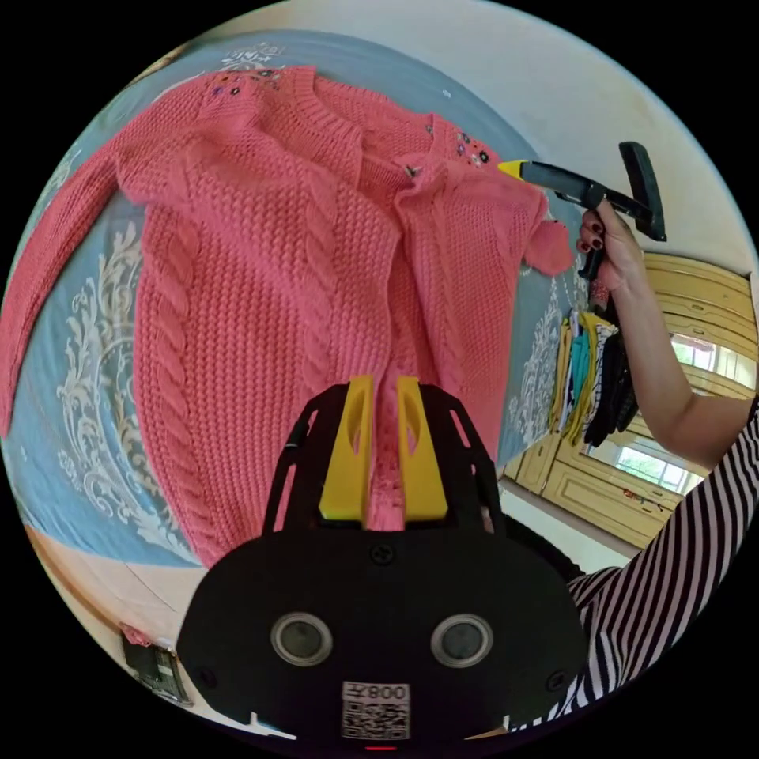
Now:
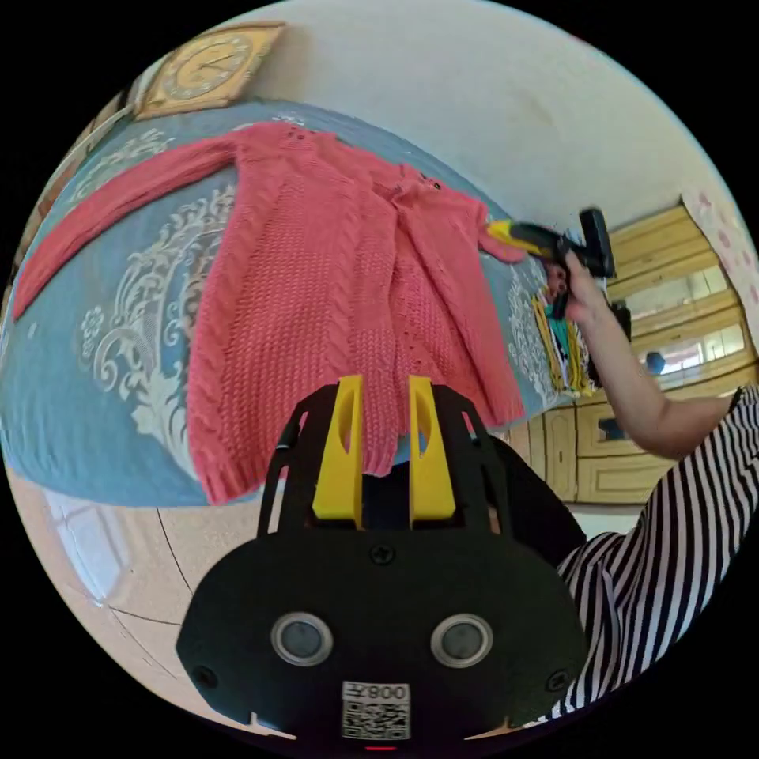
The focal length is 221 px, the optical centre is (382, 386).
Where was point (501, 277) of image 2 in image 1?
[536, 301]
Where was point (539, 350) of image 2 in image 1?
[547, 390]
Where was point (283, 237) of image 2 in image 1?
[196, 352]
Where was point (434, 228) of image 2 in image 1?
[462, 252]
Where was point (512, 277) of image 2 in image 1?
[550, 298]
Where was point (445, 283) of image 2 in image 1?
[447, 366]
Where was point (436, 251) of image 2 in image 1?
[452, 305]
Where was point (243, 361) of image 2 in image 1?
[205, 521]
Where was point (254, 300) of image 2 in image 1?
[190, 460]
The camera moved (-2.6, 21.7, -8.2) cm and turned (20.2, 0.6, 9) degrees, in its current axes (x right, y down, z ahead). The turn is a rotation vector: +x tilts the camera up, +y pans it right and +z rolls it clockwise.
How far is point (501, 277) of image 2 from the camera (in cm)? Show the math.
Match in image 1: (536, 301)
Lens distortion: too large to triangulate
Estimated depth ≈ 51.3 cm
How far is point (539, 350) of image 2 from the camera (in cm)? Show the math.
Match in image 1: (547, 390)
Lens distortion: too large to triangulate
Estimated depth ≈ 55.5 cm
